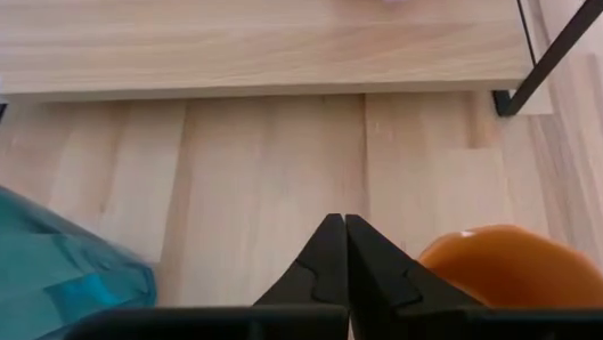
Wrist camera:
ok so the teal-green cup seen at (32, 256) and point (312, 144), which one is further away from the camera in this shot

Point (312, 144) is the more distant one.

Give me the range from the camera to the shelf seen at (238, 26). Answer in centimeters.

The shelf seen at (238, 26) sits about 25.7 cm away.

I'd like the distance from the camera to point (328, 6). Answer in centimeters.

Roughly 25.6 cm from the viewpoint.

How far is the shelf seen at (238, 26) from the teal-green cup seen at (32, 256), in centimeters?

It's about 18.4 cm.

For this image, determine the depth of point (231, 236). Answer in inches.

Point (231, 236) sits about 9.7 in away.

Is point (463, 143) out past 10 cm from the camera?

yep

